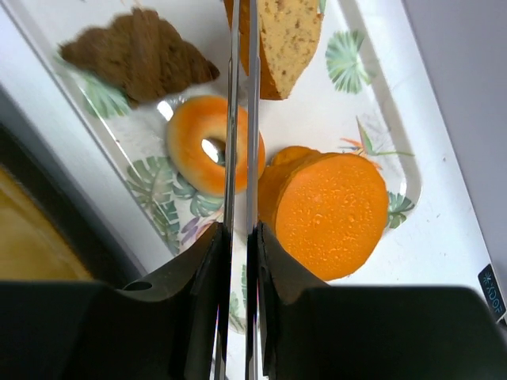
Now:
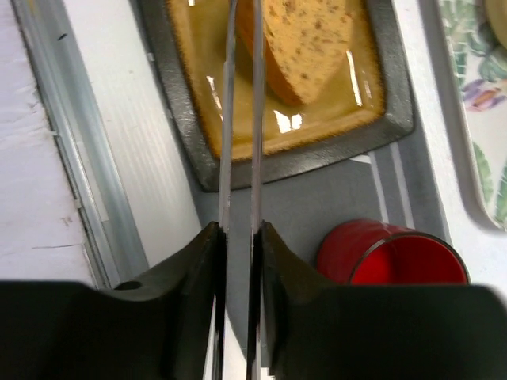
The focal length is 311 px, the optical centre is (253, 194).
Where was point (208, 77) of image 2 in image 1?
out of view
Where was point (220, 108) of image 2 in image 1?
out of view
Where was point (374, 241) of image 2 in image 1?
out of view
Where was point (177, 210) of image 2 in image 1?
out of view
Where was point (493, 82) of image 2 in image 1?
[208, 216]
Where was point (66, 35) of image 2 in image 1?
out of view
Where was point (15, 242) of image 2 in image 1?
out of view
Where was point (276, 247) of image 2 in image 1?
on the gripper
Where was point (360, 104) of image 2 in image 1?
hidden
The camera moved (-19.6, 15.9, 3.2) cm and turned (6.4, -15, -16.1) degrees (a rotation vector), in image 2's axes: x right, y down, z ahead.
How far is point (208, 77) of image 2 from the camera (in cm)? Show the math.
In image 1: out of view, so can't triangulate
Depth by eye ≈ 26.2 cm
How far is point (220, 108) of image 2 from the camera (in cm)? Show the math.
In image 1: out of view, so can't triangulate
Depth by eye ≈ 26.5 cm
